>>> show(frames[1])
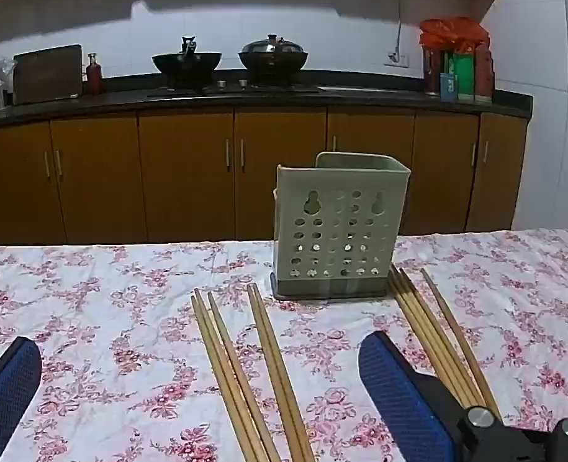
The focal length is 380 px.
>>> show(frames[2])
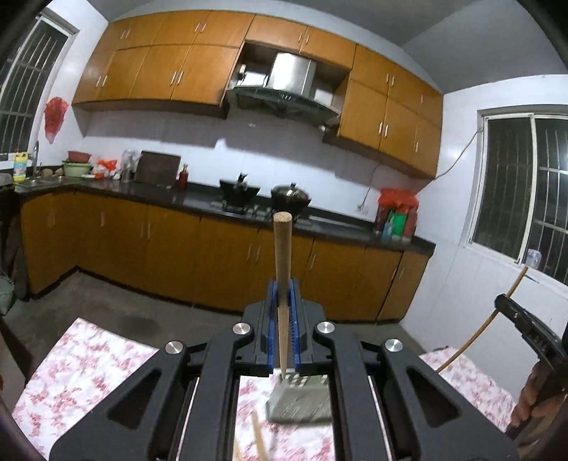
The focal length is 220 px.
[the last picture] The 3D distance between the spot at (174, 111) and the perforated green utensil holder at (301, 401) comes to 2.10 m.
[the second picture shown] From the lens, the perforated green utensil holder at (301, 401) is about 0.26 m away.
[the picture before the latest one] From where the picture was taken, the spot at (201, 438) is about 0.23 m away.
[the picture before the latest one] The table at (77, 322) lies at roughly 0.33 m from the camera.
